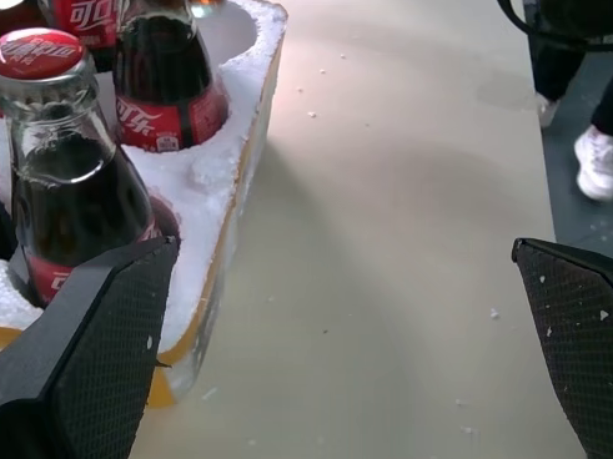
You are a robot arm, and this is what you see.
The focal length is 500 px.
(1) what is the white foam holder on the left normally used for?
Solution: it's normally used to hold bottles in place and protect them from knocks.
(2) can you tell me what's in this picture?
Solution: two dark gripper fingers are over a pale tabletop, with glass bottles of dark soda sitting in a white foam holder on the left and someone's feet in the background.
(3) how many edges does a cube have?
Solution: twelve edges
(4) Looking at this photo, what's the depth of pixel (x=553, y=3)? No need to be exact. Answer in a sentence.
Solution: I'd estimate 32 cm.
(5) depth check: the table at (x=401, y=291) beyond pixel (x=129, y=18)? Write 1 for yes and 0 for no.
Solution: 1
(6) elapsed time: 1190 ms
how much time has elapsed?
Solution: 1190 ms have elapsed.
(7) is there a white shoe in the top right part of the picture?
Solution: yes, there's a white shoe on the floor over there.
(8) For pixel (x=69, y=195) and pixel (x=80, y=5), whose distance to the camera is larger? Answer in a sentence.
Solution: Pixel (x=80, y=5) is the more distant one.
